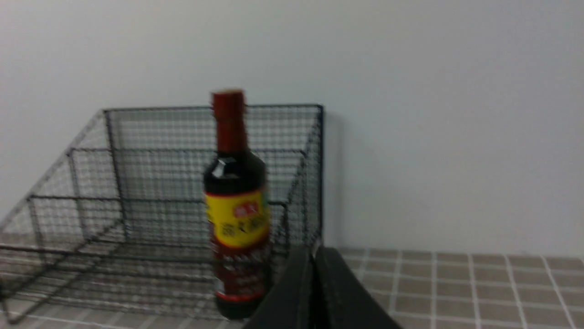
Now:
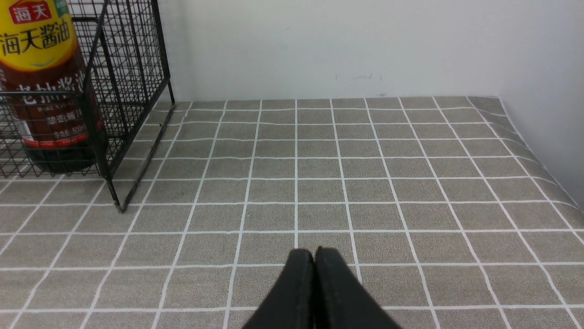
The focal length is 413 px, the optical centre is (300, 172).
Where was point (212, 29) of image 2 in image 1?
[359, 189]
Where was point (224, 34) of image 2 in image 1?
[369, 193]
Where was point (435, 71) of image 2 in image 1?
[582, 233]
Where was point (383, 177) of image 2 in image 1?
out of view
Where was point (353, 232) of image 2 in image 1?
out of view
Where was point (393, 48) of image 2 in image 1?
[533, 210]
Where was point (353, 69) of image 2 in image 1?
[491, 227]
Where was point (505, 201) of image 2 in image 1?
out of view
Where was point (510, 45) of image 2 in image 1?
out of view
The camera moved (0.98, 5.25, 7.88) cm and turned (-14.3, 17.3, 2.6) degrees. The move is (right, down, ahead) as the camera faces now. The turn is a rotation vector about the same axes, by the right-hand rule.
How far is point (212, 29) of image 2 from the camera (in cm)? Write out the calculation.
Same point in image 1: (359, 189)
Lens distortion: small
With the camera's turn undone = (359, 189) rotated by (14.3, -17.3, -2.6) degrees = (231, 84)
Disparity in y = 84 - 29 = 55 px
Pixels from centre = 84 - 172 = -88 px
Depth = (focal length * move down - pixels from centre * move ahead) / disparity = (413 * 5.25 - (-88) * 7.88) / 55 = (2168.25 - (-693.44)) / 55 = 2861.69 / 55 = 52.0 cm
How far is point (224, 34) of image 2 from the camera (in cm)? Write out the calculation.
Same point in image 1: (369, 193)
Lens distortion: small
With the camera's turn undone = (369, 193) rotated by (14.3, -17.3, -2.6) degrees = (241, 88)
Disparity in y = 88 - 34 = 54 px
Pixels from centre = 88 - 172 = -84 px
Depth = (focal length * move down - pixels from centre * move ahead) / disparity = (413 * 5.25 - (-84) * 7.88) / 54 = (2168.25 - (-661.92)) / 54 = 2830.17 / 54 = 52.4 cm
